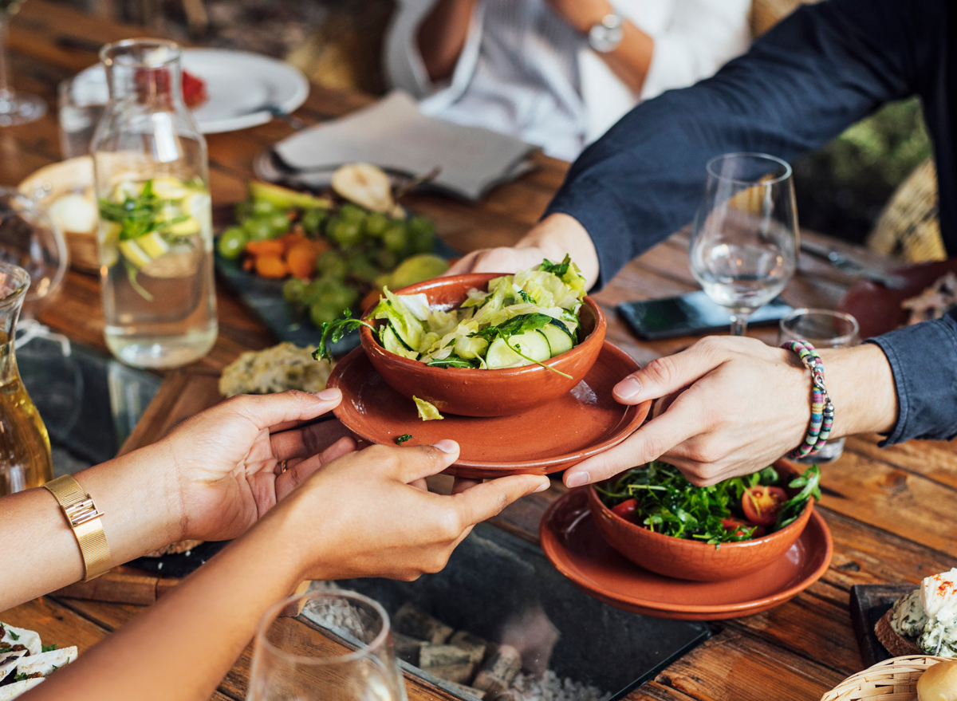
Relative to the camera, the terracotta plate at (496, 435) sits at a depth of 79.5 cm.
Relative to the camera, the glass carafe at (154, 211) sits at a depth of 100.6 cm.
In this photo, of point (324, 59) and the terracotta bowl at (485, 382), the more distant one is point (324, 59).
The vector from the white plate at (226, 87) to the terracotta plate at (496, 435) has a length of 94.1 cm.
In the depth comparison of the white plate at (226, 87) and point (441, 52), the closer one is the white plate at (226, 87).
